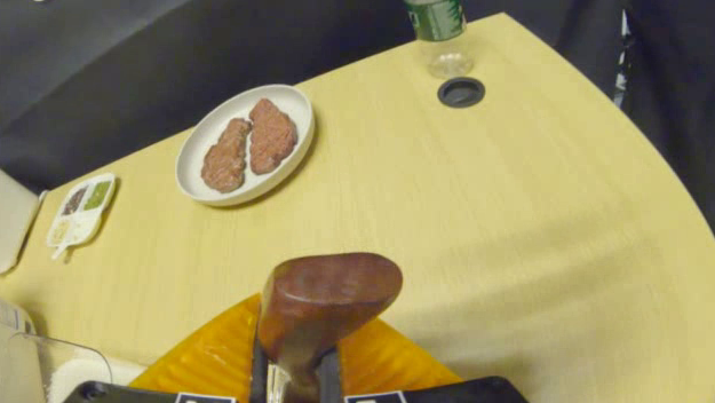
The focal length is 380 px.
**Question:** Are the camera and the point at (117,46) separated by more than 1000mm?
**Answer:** no

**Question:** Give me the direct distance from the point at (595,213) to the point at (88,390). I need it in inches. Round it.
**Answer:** That's roughly 12in.

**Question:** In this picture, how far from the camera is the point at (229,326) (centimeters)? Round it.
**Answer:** 12cm or so.

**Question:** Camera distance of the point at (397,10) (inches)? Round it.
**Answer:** 21in.

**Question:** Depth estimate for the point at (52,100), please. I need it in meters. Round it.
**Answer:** Maybe 0.52m.

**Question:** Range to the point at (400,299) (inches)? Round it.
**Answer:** 11in.

